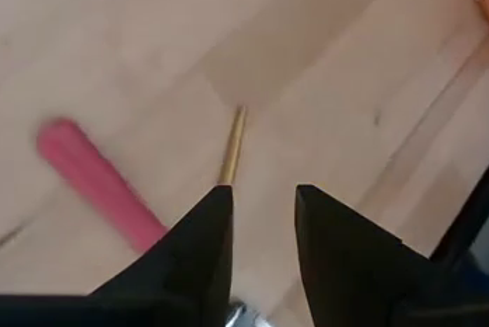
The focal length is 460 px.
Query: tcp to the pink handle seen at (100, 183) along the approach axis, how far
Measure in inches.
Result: 3.5 inches
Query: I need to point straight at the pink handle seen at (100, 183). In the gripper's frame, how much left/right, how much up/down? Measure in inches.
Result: left: 2.6 inches, down: 1.6 inches
